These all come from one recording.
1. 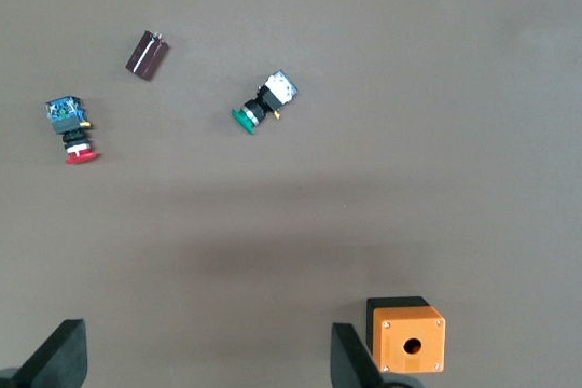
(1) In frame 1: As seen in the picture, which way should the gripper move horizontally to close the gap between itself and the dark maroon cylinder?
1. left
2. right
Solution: 1.
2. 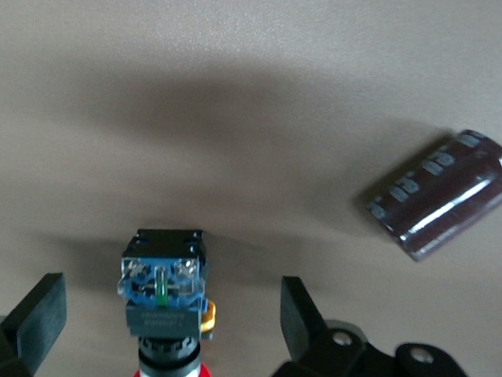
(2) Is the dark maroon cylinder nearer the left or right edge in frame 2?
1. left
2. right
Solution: 2.
